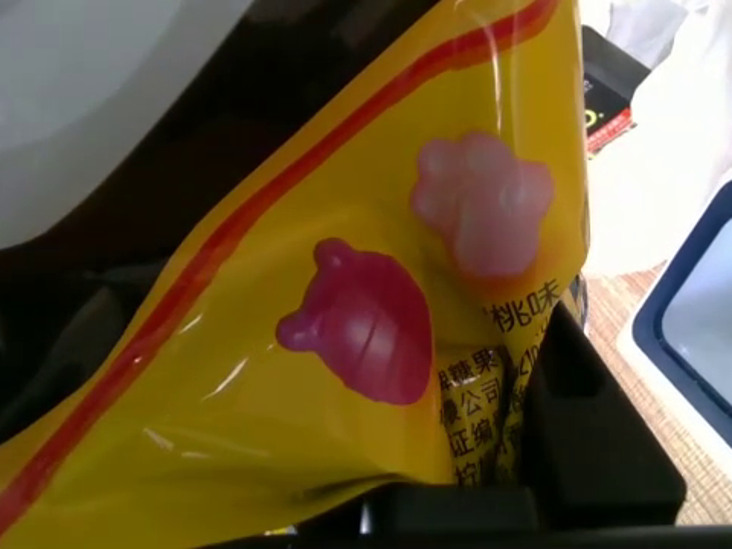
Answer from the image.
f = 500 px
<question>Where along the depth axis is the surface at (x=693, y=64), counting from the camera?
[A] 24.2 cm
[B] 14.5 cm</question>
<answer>[A] 24.2 cm</answer>
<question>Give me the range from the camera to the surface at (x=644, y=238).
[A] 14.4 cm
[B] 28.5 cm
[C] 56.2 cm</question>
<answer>[B] 28.5 cm</answer>
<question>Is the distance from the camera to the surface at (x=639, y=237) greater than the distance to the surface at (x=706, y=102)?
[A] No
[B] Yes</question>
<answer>[B] Yes</answer>
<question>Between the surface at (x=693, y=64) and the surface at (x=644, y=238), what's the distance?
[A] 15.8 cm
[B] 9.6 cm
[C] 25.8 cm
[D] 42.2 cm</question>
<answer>[B] 9.6 cm</answer>
